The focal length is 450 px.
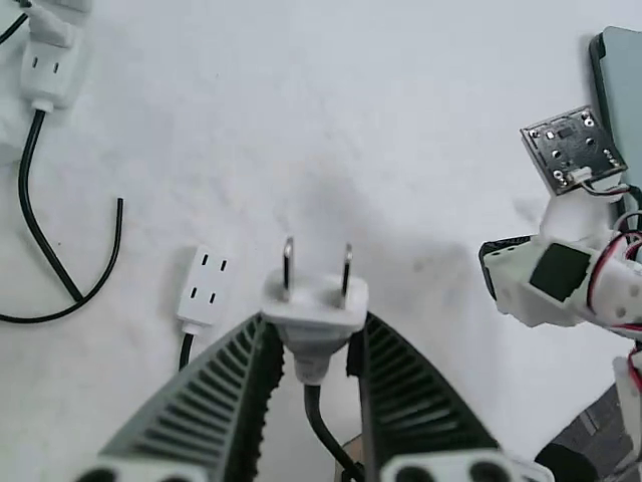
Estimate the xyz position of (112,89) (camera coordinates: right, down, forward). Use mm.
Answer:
(-144, -104, 315)

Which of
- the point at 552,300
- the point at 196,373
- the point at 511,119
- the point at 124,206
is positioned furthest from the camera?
the point at 511,119

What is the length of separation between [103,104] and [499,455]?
32.2 centimetres

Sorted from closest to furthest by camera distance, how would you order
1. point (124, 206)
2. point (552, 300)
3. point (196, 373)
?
point (196, 373) < point (552, 300) < point (124, 206)

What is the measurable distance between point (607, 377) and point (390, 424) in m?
0.364

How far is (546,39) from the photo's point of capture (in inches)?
16.14

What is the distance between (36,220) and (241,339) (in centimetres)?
24.4

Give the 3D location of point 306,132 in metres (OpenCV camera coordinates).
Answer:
(-0.012, -0.083, 0.343)

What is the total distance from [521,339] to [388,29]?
0.272m

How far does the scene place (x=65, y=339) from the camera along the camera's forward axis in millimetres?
283

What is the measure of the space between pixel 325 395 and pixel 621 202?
0.999 feet

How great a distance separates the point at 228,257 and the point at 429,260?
15.4 centimetres

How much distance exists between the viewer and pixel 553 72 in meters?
0.406

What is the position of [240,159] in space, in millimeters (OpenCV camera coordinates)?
(-59, -59, 328)

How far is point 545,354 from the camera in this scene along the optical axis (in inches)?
14.22

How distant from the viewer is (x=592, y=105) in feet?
1.343

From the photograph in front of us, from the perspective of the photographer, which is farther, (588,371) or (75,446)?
(588,371)

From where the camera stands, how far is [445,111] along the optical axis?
14.78 inches

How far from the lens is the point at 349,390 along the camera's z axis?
320 millimetres

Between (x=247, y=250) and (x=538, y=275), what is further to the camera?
(x=247, y=250)

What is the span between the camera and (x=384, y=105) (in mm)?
363

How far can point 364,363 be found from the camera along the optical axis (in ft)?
0.350

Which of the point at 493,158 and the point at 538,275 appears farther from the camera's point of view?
the point at 493,158
